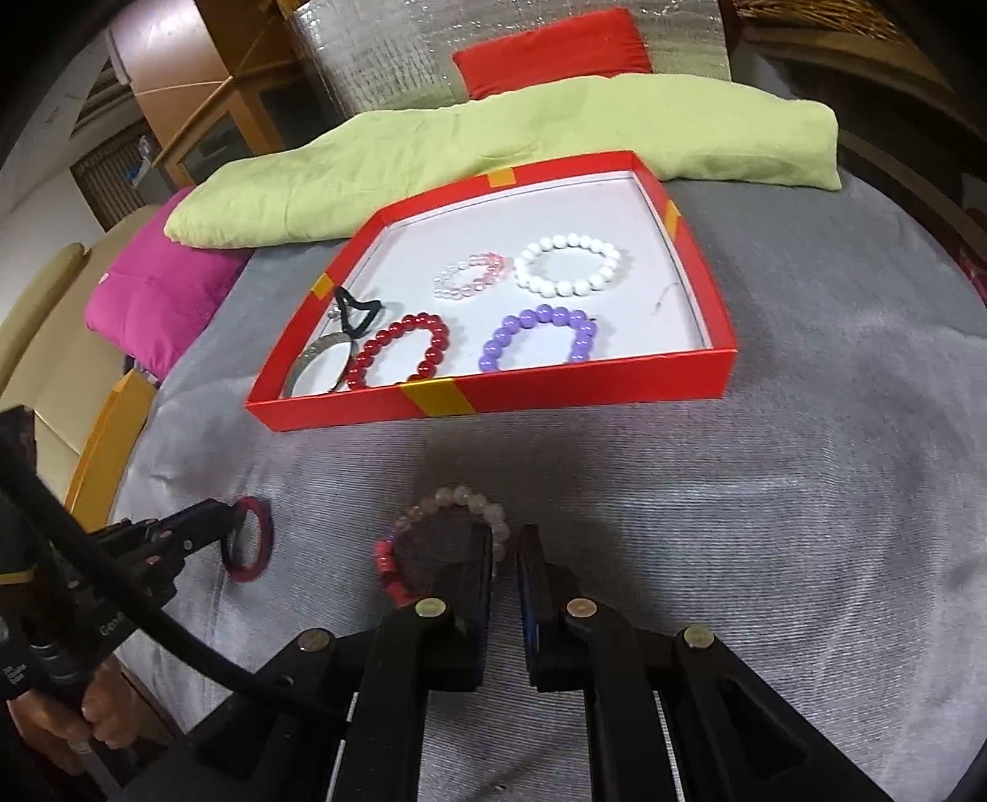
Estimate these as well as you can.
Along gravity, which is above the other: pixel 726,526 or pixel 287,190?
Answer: pixel 287,190
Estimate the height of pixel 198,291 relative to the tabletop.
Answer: around 5.1 centimetres
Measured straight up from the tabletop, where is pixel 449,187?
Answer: around 2.3 centimetres
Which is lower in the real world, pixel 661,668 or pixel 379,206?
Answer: pixel 379,206
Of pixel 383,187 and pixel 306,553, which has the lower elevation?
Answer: pixel 306,553
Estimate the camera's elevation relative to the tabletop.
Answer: around 13.4 centimetres
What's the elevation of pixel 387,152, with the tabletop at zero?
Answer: around 7.3 centimetres
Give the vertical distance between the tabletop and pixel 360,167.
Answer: around 7.1 centimetres
